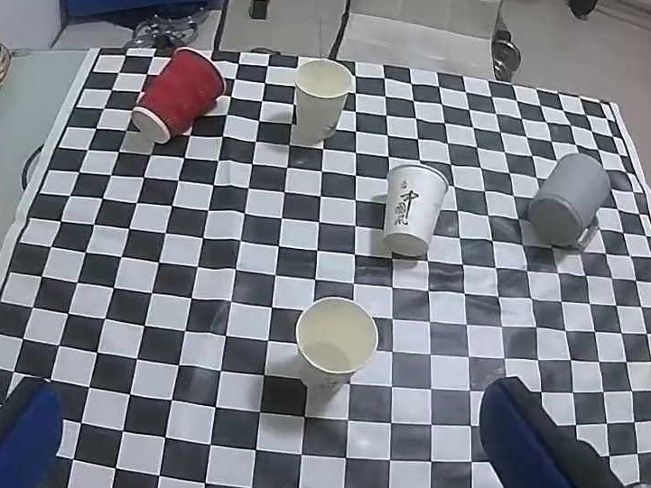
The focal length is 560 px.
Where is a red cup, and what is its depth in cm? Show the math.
Location: (179, 93)
Edges: (143, 138), (209, 60)
Span in the image = sqrt((209 - 143)^2 + (138 - 60)^2) = 102 px
Real span ≈ 13.7 cm
Distance = focal length * real span / span in the image = 560 * 13.7 / 102 = 75.2 cm
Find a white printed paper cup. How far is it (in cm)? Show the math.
Location: (413, 208)
Edges: (410, 258), (419, 165)
Span in the image = sqrt((419 - 410)^2 + (258 - 165)^2) = 93 px
Real span ≈ 11.1 cm
Distance = focal length * real span / span in the image = 560 * 11.1 / 93 = 66.8 cm
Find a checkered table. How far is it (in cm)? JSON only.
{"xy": [174, 299], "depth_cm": 60.7}
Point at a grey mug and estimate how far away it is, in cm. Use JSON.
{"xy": [567, 201], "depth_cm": 61.8}
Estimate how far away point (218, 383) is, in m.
0.55
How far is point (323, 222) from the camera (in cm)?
67.3
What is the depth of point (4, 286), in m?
0.60
